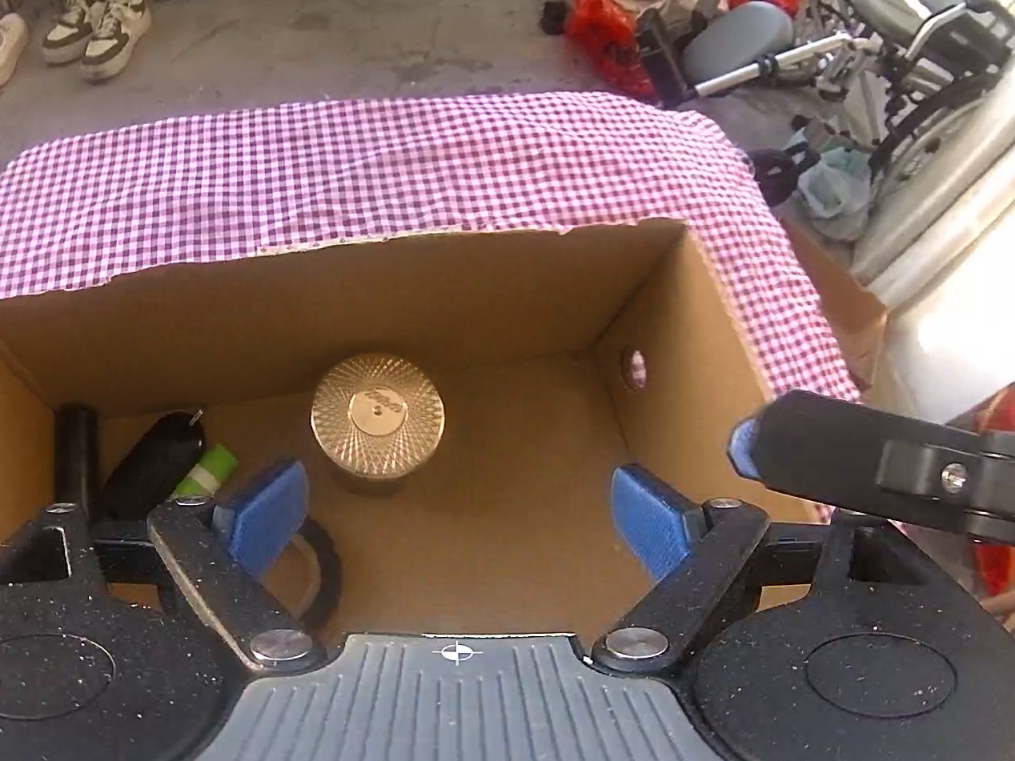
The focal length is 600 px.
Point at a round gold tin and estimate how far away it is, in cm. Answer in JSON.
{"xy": [377, 414], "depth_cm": 24.6}
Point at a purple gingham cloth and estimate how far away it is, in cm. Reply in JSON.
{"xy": [339, 162], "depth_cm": 36.8}
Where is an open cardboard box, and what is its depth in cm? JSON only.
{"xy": [665, 314], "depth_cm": 26.4}
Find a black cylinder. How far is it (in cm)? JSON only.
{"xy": [76, 451], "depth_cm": 23.4}
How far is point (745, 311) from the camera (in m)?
0.370
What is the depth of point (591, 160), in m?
0.405
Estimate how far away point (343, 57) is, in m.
1.137
